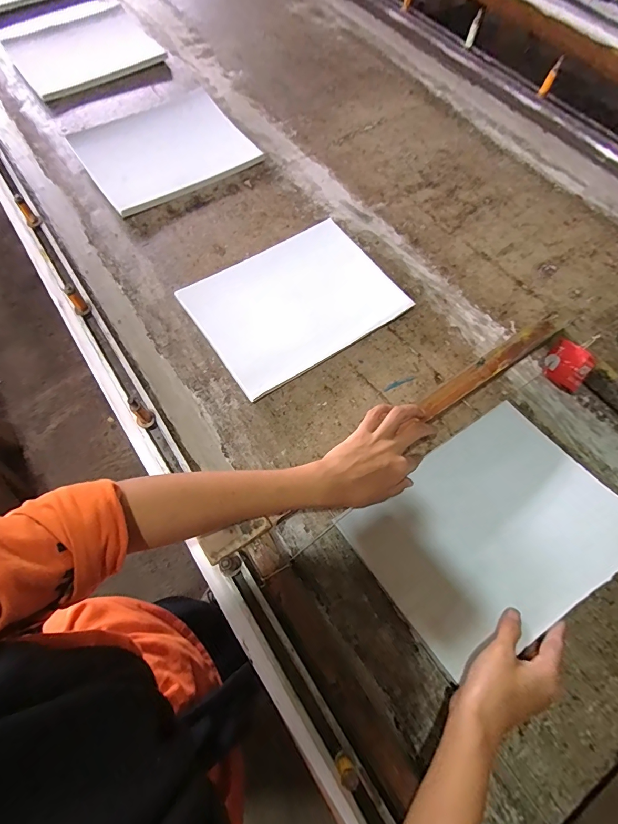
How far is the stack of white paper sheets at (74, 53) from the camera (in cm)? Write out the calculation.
Edge pixels: (20, 73), (146, 33)
Real size ~ 27.7 cm
Size in pixels = sqrt((146 - 20)**2 + (73 - 33)**2) = 132 px
Focal length ~ 390 px
Depth = focal length * real size / size in pixels = 390 * 27.7 / 132 = 81.8 cm
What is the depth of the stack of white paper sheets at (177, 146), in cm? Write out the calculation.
Edge pixels: (91, 179), (231, 121)
Real size ~ 26.4 cm
Size in pixels = sqrt((231 - 91)**2 + (179 - 121)**2) = 152 px
Depth = focal length * real size / size in pixels = 390 * 26.4 / 152 = 67.7 cm
